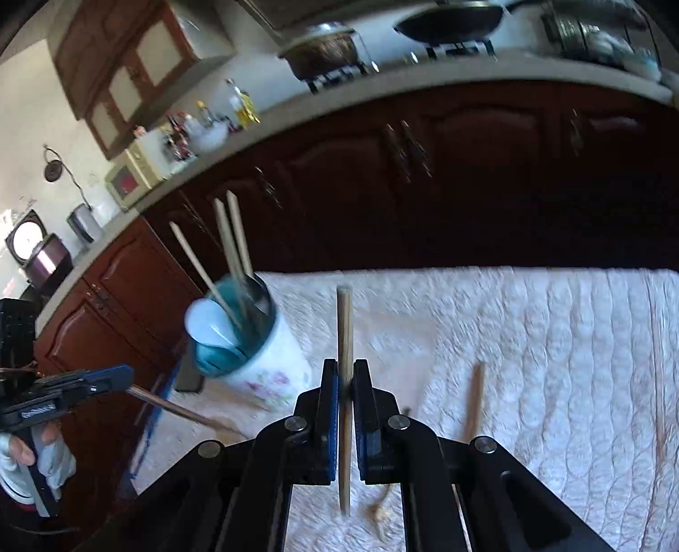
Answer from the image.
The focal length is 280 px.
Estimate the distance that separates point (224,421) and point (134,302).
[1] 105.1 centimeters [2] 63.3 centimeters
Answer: 1
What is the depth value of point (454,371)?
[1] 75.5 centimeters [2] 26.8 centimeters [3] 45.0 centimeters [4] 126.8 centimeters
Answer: 2
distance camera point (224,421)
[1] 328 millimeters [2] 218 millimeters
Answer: 1
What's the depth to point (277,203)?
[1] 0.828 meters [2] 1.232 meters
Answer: 1
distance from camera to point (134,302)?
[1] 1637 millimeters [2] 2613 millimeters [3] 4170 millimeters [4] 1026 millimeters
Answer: 4
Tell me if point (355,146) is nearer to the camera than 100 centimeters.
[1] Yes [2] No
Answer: 1
